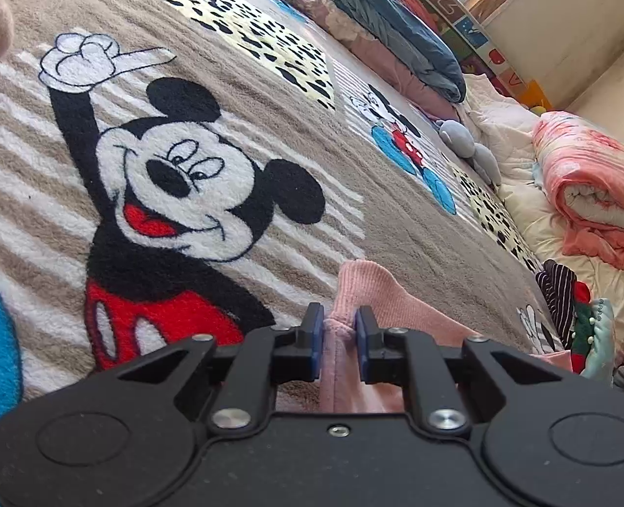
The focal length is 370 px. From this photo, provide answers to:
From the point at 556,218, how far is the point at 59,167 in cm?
103.4

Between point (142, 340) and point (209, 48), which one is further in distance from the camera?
point (209, 48)

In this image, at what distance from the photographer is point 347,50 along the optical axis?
2.792 feet

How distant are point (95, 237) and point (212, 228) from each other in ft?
0.217

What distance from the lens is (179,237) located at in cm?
17.2

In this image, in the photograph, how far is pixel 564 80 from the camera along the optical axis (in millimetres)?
1387

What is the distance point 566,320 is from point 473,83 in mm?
1136

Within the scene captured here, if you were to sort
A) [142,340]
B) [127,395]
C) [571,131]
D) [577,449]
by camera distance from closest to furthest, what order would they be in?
[577,449]
[127,395]
[142,340]
[571,131]

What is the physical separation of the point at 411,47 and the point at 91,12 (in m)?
0.956

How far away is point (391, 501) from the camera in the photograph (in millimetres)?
44

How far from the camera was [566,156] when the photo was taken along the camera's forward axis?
771mm

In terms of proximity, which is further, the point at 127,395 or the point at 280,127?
the point at 280,127

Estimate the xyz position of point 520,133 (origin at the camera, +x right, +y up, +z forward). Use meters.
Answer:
(0.716, 0.405, 1.056)

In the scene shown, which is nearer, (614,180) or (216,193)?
(216,193)

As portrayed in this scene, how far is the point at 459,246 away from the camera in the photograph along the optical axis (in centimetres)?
43.2

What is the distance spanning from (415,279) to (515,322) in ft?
0.712

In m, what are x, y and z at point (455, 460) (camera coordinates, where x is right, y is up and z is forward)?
(0.023, -0.035, 0.050)

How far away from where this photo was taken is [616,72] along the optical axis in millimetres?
1234

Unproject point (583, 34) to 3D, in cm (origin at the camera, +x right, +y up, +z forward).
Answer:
(133.9, 107.6, 118.7)

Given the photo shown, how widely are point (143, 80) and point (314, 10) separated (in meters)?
0.785

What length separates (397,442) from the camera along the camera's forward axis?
0.056 metres

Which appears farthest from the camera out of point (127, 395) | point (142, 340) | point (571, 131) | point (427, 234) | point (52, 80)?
point (571, 131)

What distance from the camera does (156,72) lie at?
0.243m
